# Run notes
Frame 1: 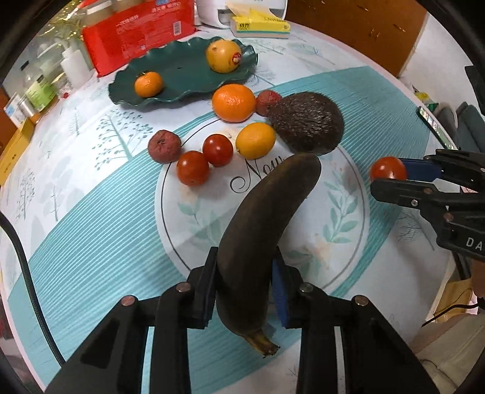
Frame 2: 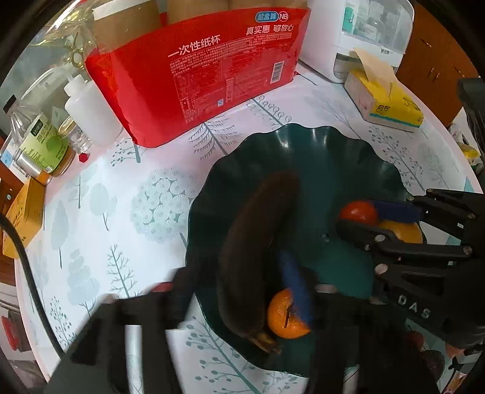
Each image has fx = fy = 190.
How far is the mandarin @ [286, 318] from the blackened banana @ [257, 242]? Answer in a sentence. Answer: The distance of the mandarin @ [286, 318] from the blackened banana @ [257, 242] is about 5.7 centimeters.
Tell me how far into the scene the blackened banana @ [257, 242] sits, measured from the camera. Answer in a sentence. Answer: The distance between the lens and the blackened banana @ [257, 242] is 12.9 centimeters.
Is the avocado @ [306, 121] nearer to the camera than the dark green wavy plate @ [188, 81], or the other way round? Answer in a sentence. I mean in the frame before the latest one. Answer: Comparing how far the dark green wavy plate @ [188, 81] and the avocado @ [306, 121] are from the camera, the nearer is the avocado.
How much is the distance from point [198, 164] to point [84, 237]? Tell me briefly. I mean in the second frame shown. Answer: Point [198, 164] and point [84, 237] are 17.5 centimeters apart.
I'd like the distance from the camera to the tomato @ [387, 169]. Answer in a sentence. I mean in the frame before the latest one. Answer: Along the camera's viewing axis, the tomato @ [387, 169] is 10.8 centimeters out.
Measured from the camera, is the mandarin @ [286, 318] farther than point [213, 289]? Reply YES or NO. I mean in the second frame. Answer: NO.
